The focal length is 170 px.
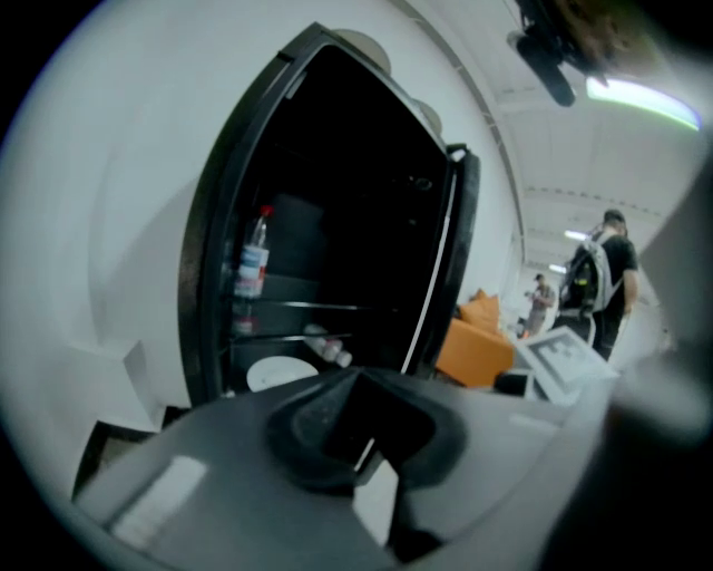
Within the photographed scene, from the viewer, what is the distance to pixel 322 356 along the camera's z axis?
43.6cm

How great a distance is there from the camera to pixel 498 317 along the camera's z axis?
4.025 ft

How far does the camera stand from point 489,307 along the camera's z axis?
1.199 meters

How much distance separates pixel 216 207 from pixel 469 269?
1634 mm

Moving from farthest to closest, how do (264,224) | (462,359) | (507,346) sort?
1. (462,359)
2. (507,346)
3. (264,224)

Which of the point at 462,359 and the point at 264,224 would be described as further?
the point at 462,359

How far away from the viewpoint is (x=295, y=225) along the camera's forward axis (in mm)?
427

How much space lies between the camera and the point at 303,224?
0.440 metres

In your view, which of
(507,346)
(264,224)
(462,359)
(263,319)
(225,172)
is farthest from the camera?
(462,359)

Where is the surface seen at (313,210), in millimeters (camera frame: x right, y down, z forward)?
(-128, -218, 446)

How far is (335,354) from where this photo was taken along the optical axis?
421mm

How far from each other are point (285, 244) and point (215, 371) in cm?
35.6

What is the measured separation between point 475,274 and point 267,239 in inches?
67.40

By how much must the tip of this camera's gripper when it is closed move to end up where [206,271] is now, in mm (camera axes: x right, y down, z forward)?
(-134, -66, 1)

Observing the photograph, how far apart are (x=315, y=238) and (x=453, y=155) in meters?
0.411

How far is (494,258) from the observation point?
1.792 m

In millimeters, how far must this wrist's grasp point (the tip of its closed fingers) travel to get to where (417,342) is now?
243

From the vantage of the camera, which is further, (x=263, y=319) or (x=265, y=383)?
(x=263, y=319)

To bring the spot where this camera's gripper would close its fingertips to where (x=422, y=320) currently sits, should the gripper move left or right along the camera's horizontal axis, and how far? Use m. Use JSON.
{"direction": "right", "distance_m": 0.119}

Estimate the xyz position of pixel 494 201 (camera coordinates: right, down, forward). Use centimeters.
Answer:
(153.6, -96.7, 147.7)

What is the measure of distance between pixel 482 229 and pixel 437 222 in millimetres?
1542

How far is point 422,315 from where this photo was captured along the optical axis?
0.316 meters

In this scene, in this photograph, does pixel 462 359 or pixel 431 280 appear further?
pixel 462 359

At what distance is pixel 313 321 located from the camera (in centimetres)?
51.8

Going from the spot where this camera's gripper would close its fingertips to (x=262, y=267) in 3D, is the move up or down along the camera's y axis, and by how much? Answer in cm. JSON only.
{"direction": "up", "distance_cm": 9.8}

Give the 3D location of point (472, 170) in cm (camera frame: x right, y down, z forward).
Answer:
(23.8, -24.2, 26.8)

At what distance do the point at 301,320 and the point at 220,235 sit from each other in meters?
0.412
